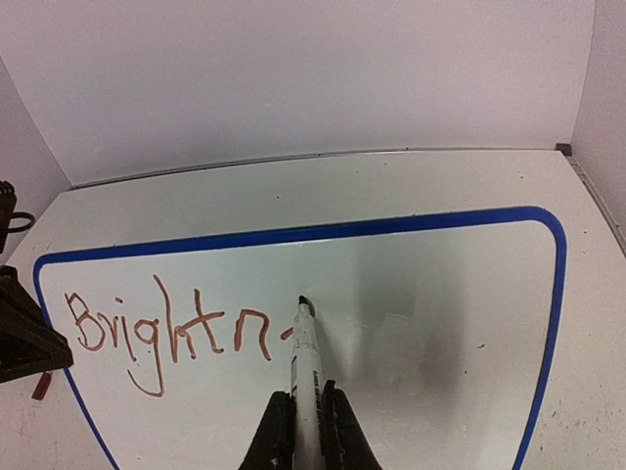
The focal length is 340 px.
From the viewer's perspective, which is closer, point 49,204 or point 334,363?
point 334,363

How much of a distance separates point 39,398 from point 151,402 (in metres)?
0.298

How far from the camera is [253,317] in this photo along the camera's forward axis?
0.154 metres

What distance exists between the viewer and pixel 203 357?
165 millimetres

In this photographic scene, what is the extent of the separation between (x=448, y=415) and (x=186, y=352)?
14.5 cm

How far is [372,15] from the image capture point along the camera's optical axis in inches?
15.98

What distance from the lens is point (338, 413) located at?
0.077 m

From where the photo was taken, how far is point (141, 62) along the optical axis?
51.2 centimetres

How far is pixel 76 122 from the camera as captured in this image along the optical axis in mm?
636

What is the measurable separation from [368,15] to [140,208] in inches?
19.69

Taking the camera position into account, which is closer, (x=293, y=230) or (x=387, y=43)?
(x=293, y=230)

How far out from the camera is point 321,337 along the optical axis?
150 mm

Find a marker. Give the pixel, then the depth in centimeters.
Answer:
[310, 357], 11.2 centimeters

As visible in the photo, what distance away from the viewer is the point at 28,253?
0.566 meters

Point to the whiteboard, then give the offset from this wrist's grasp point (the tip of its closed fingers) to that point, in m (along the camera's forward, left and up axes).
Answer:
[440,295], offset (0.043, -0.056, 0.025)

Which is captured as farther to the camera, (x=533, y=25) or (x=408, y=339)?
(x=533, y=25)

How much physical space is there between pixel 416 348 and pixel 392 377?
1.9 centimetres

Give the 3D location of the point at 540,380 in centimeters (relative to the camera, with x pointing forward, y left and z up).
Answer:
(13.9, -12.5, -7.7)

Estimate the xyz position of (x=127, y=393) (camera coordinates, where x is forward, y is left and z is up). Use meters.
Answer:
(0.183, 0.116, -0.103)
